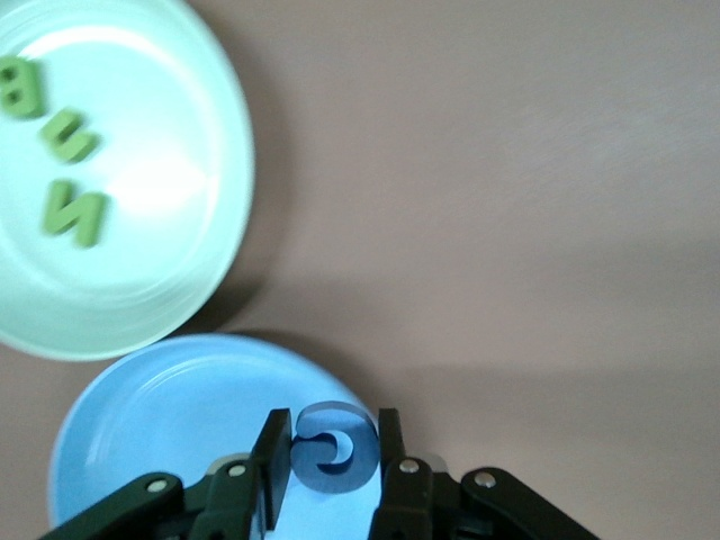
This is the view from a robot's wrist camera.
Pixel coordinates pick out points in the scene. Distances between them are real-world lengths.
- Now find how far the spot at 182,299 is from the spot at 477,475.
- 173mm
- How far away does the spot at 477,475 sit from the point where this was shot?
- 109mm
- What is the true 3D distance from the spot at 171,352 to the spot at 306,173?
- 118mm
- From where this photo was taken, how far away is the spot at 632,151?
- 210mm
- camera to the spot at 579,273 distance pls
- 219mm
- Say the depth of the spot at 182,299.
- 226mm
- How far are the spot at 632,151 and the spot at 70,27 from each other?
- 303mm
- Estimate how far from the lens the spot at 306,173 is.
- 230mm
